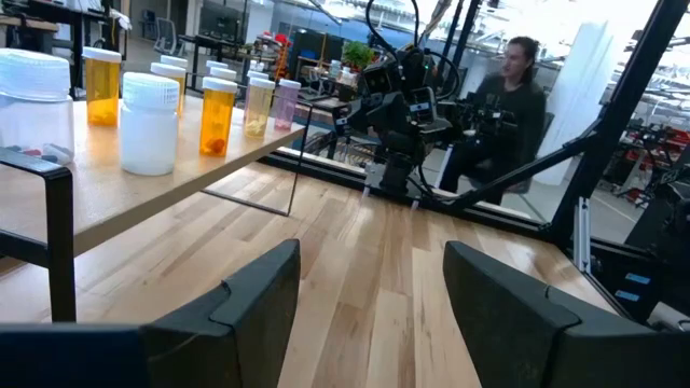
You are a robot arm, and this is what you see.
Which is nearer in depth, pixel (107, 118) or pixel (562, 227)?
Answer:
Pixel (107, 118) is the nearer one.
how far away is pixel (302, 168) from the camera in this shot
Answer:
It's 30.5 in away.
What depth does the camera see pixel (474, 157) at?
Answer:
I'd estimate 29.3 in.
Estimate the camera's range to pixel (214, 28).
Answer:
About 141.1 in from the camera.
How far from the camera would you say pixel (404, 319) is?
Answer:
Depth: 15.4 in.
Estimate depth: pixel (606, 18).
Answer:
Approximately 116.8 in.
